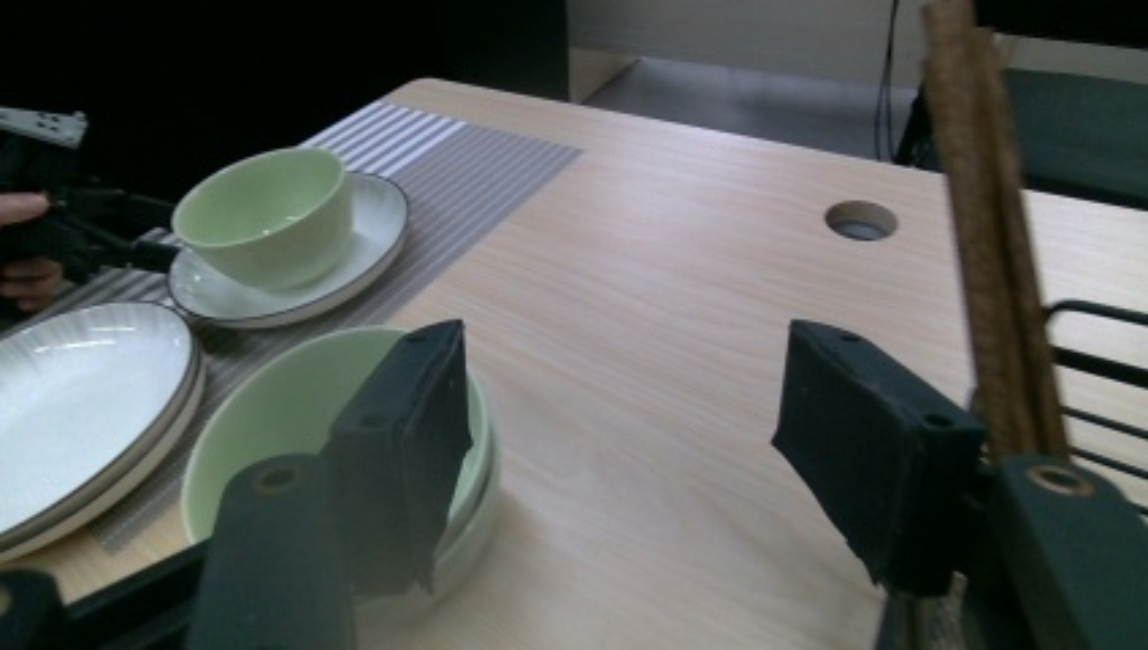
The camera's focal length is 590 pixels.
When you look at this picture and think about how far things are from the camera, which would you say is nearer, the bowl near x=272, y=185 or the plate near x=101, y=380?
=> The plate is nearer.
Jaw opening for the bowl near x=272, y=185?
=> It measures about 11 cm.
